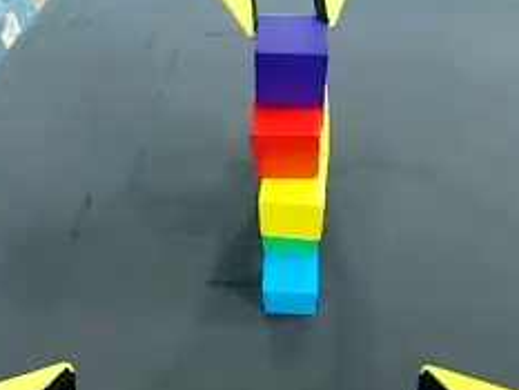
the red cube at 284,134 est. width = 0.029 m
the yellow cube at 290,201 compared to the blue cube at 290,275, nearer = the yellow cube
the blue cube at 290,275 real width = 0.030 m
the purple cube at 290,41 measured width = 0.028 m
